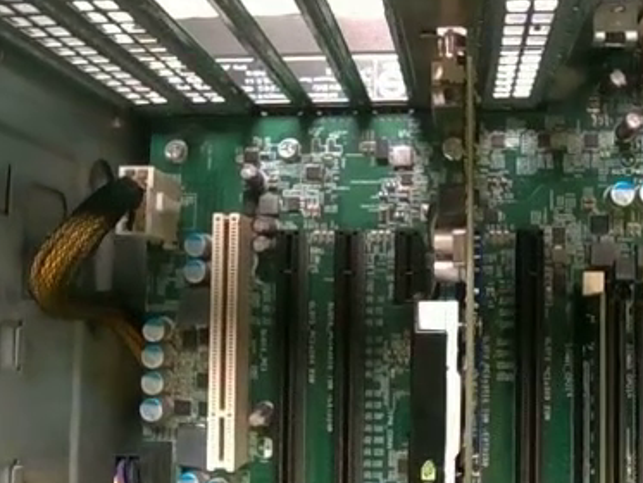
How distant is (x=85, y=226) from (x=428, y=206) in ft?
0.36

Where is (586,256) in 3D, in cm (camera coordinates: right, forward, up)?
(8.9, 22.0, -0.5)

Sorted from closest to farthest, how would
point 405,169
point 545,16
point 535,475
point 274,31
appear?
point 545,16, point 274,31, point 535,475, point 405,169

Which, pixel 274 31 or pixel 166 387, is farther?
pixel 166 387

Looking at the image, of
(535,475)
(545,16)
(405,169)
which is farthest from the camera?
(405,169)

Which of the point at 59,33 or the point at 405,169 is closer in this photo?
the point at 59,33

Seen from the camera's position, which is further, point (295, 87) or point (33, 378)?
point (295, 87)

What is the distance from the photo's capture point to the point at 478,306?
8.87 inches

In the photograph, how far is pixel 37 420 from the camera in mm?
201

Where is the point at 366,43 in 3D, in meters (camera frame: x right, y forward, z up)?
(0.013, 0.189, 0.054)

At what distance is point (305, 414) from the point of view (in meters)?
0.23

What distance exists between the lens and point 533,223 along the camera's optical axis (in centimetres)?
22.6

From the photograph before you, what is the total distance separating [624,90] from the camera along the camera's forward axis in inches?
8.75

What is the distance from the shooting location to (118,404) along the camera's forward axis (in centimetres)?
24.2

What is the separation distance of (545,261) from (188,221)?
0.13m

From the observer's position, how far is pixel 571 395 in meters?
0.22

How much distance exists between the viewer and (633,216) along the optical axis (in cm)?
21.9

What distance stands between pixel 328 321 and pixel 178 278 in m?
0.06

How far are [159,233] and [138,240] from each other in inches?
0.52

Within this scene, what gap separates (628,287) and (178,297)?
0.15 metres

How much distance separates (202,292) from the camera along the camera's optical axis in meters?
0.24

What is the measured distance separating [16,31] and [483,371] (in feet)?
0.55

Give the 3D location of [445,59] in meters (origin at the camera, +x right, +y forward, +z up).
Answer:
(0.034, 0.183, 0.049)
